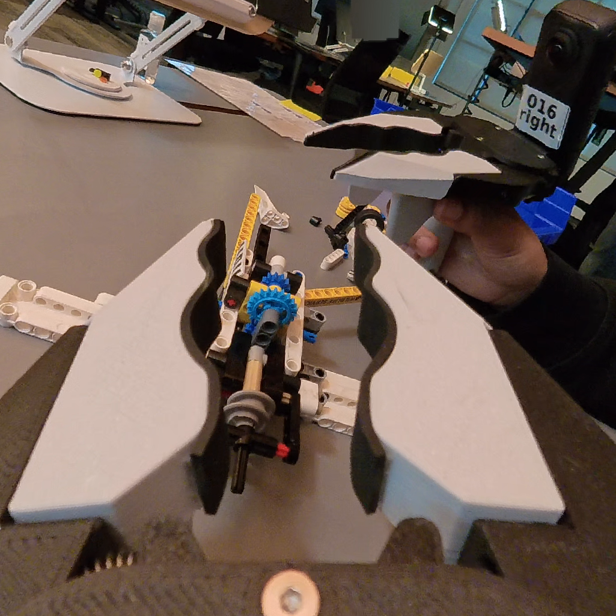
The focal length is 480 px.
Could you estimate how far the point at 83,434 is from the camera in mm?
73

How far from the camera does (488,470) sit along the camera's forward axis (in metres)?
0.070

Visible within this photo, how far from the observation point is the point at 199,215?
14.85 inches

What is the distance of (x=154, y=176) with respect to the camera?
1.310 feet

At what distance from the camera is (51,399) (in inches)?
3.07

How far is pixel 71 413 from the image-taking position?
76 mm

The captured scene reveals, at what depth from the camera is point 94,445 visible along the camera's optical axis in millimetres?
72

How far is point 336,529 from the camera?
0.204m

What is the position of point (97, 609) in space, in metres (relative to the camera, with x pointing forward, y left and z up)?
(0.052, 0.022, -0.031)

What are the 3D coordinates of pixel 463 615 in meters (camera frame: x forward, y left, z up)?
(0.052, -0.016, -0.031)

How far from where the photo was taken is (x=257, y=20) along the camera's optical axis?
1.722 feet
